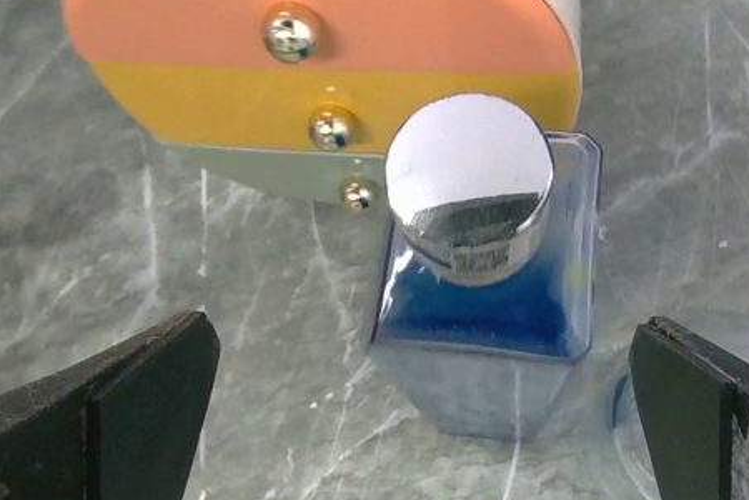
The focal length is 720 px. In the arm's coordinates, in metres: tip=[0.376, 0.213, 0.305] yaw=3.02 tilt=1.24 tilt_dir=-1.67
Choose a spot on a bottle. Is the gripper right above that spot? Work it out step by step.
Bottle: pixel (483, 319)
Where the gripper would land: (435, 361)
Offset right in the image ≈ 0.011 m
Offset up in the image ≈ 0.008 m
Image right, in the arm's axes = (cos(yaw), sin(yaw)) = (cos(3.02), sin(3.02)) = (-0.993, 0.121)
Image up, in the arm's axes = (-sin(yaw), cos(yaw)) = (-0.121, -0.993)
Move = offset right × image right + offset up × image up = 0.011 × (-0.993, 0.121) + 0.008 × (-0.121, -0.993) = (-0.012, -0.007) m
New position = tip + move = (0.376, 0.213) + (-0.012, -0.007) = (0.364, 0.206) m
Length of the move = √((-0.012)² + (-0.007)²) = 0.014 m
Lined up (within 0.02 m)? 0.014 < 0.02, so yes
